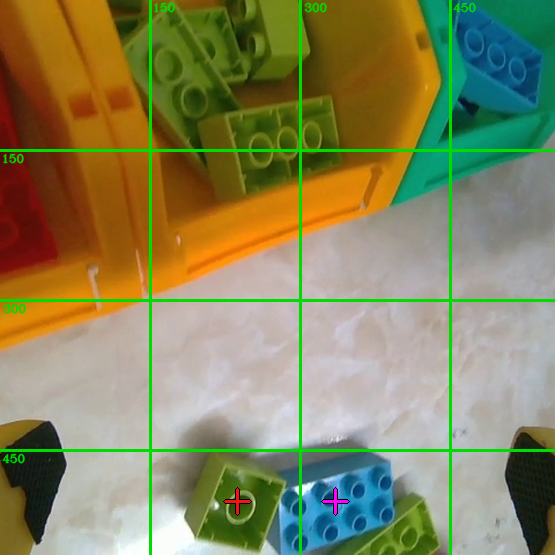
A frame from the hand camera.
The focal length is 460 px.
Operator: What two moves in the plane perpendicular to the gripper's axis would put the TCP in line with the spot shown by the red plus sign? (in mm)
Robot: 19 left; 100 down
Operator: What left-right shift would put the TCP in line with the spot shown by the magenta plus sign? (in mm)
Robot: 25 right
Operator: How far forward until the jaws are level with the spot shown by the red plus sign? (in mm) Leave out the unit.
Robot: 65
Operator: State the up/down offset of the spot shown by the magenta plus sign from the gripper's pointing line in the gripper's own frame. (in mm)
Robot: 113 down
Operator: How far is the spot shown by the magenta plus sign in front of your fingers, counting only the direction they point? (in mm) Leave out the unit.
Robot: 76
